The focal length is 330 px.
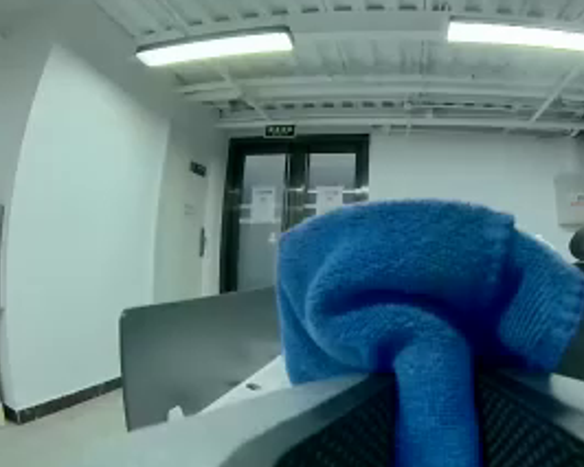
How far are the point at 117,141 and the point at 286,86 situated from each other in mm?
1629

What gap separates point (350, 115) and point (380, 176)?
2.782 feet

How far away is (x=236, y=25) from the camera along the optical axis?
8.337 feet

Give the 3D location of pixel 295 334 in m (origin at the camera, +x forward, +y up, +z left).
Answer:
(0.120, -0.036, 0.000)

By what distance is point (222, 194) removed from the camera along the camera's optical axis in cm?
456.9

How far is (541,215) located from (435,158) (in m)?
1.52

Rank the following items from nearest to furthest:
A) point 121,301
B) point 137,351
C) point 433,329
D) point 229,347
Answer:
point 433,329 → point 137,351 → point 229,347 → point 121,301

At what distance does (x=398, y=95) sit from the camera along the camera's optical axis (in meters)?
3.39

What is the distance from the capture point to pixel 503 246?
79 mm

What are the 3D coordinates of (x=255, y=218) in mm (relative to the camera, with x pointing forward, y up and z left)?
(4510, 197, 473)

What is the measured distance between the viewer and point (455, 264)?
85 mm

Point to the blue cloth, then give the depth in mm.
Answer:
[431, 380], 84 mm

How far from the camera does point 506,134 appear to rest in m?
3.43

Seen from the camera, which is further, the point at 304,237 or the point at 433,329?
the point at 304,237

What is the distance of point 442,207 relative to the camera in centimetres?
8.7

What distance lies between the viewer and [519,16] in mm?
1803

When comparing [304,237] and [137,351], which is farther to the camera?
[137,351]

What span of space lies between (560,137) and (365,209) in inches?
183.15
